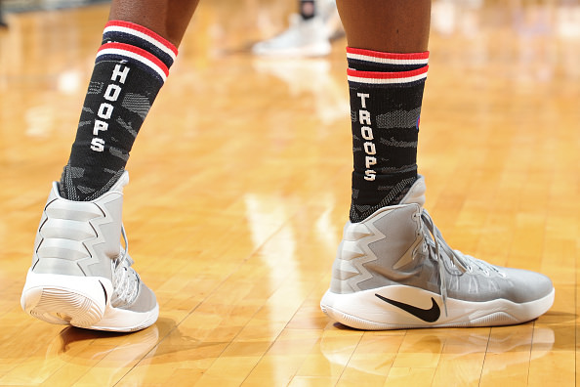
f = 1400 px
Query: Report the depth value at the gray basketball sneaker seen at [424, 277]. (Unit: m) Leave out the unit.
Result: 1.98
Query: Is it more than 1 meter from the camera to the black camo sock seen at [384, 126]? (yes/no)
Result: Yes
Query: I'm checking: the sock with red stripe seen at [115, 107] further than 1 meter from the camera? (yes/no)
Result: Yes
